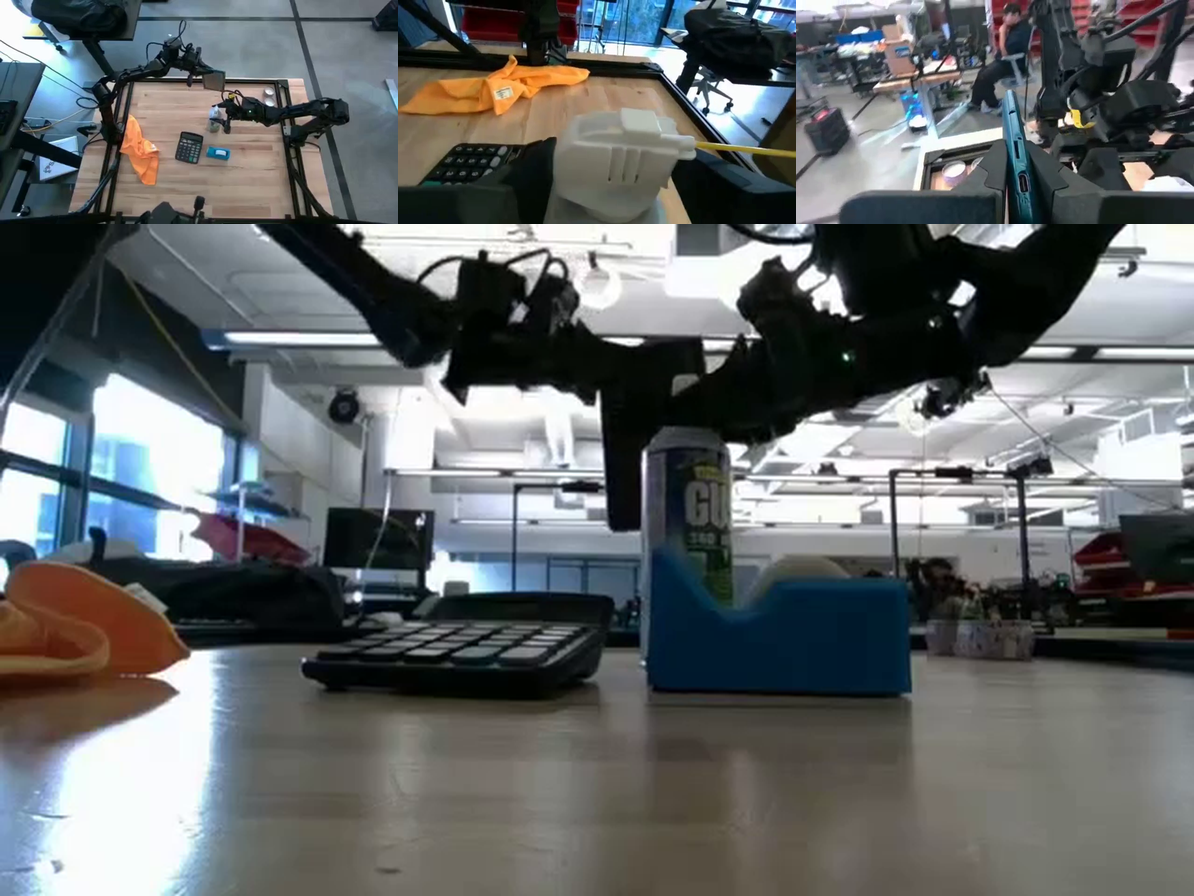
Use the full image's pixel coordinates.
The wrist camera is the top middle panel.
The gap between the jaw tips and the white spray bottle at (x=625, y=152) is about 3.2 cm.
